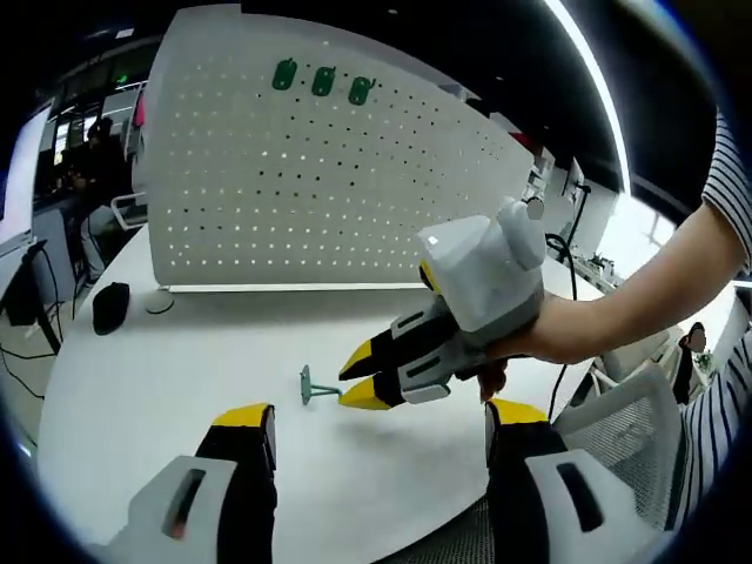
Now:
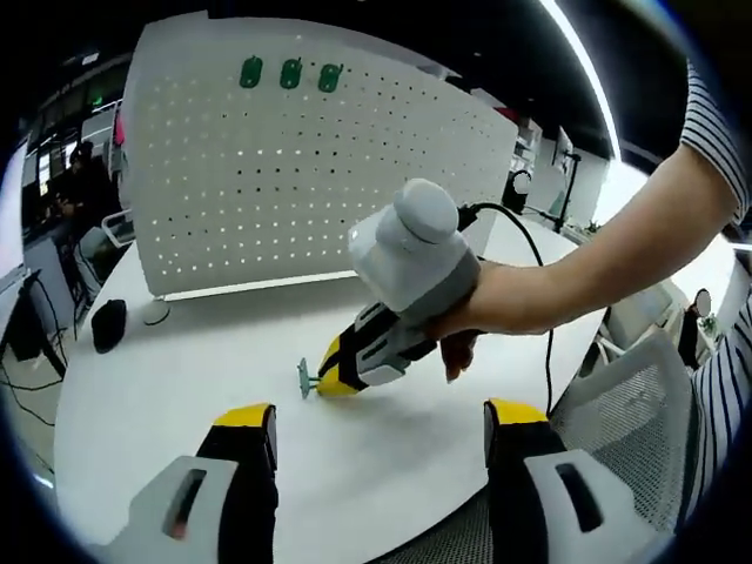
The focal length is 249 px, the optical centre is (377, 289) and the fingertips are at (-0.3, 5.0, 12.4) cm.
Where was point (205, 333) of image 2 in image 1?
[209, 329]
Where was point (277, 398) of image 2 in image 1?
[278, 403]
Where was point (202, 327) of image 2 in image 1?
[207, 322]
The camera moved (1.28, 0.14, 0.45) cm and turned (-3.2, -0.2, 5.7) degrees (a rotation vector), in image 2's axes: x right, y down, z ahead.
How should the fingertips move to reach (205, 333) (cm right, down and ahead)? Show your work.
Match in image 1: (209, 329)
Lens distortion: too large to triangulate
Depth ≈ 25.9 cm
Right of the camera ≈ -22.1 cm
Down from the camera ≈ 5.6 cm
From the fingertips = (right, down, depth) - fingertips = (-22.1, 5.6, 25.9) - (-0.3, 5.0, 12.4) = (-21.8, 0.6, 13.5) cm
If I closed now, would that point be between the fingertips? no
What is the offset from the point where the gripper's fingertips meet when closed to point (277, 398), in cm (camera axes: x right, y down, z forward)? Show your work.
Match in image 1: (278, 403)
Lens distortion: too large to triangulate
Depth ≈ 21.5 cm
Right of the camera ≈ -9.9 cm
Down from the camera ≈ 10.8 cm
From the fingertips = (right, down, depth) - fingertips = (-9.9, 10.8, 21.5) - (-0.3, 5.0, 12.4) = (-9.6, 5.8, 9.1) cm
If I closed now, would that point be between the fingertips? no
